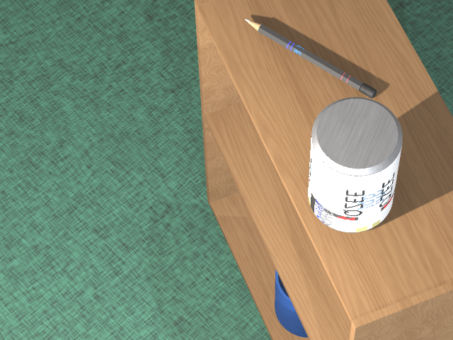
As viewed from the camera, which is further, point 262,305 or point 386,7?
point 262,305

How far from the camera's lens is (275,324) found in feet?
5.602

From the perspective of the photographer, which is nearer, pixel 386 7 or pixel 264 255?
pixel 386 7

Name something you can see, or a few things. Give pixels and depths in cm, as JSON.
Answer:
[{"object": "pencil", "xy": [314, 59], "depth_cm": 139.5}]

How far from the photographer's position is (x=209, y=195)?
69.56 inches

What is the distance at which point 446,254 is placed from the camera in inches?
51.43

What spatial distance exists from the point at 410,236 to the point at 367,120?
0.128m

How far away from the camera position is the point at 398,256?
1.306 metres

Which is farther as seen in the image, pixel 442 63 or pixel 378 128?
pixel 442 63

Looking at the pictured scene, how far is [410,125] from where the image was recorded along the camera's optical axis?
1369 mm

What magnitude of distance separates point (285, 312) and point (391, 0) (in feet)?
1.555

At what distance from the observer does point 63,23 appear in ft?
6.296

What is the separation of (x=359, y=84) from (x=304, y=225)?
5.78 inches

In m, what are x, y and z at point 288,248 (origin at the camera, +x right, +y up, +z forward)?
(0.062, -0.079, 1.532)

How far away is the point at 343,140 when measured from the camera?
123.6 cm

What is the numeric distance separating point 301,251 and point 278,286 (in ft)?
0.394

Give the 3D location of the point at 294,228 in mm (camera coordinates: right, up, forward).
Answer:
(69, -59, 1543)

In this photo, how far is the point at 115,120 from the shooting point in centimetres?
184.9
